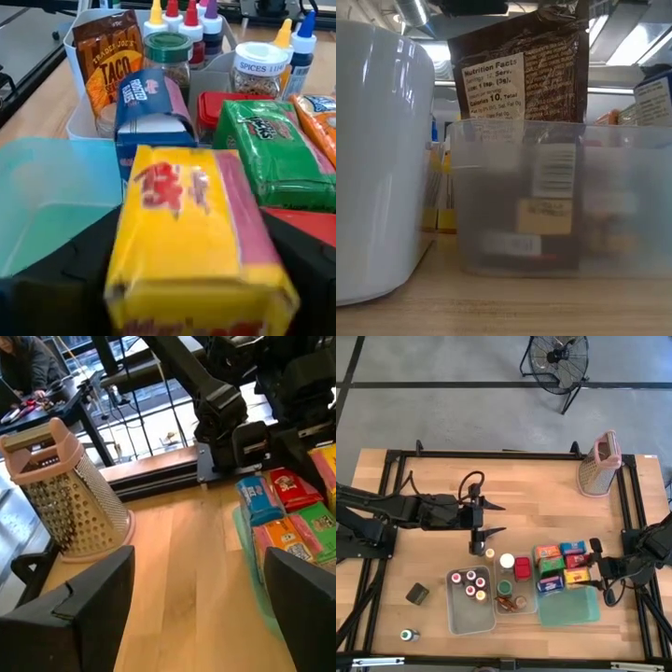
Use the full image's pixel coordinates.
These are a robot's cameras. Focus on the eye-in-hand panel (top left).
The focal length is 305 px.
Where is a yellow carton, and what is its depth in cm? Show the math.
Position in the image: (200, 232)
Edge pixels: (115, 241), (271, 241)
Size in pixels = 271 - 115 = 156 px
Real size ≈ 3.6 cm
Distance from the camera = focal length · real size / size in pixels = 305 · 3.6 / 156 = 7.0 cm
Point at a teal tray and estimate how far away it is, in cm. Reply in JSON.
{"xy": [23, 215], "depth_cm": 24.7}
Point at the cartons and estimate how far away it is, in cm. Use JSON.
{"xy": [272, 148], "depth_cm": 13.5}
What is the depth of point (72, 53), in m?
0.323
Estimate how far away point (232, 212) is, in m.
0.076
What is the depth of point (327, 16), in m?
0.626
